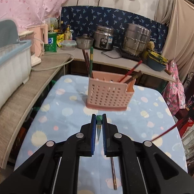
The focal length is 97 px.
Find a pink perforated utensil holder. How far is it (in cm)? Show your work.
Pixel: (108, 94)
Opposite edges: (87, 89), (133, 94)
Size in the image = sqrt((133 - 87)**2 + (94 - 89)**2) = 46 px
Physical size ~ 18.1 cm
Distance from the camera = focal length * physical size / size in the image = 97 * 18.1 / 46 = 38.2 cm
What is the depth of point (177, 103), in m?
0.873
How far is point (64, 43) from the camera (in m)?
0.801
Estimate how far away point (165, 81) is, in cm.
91.5
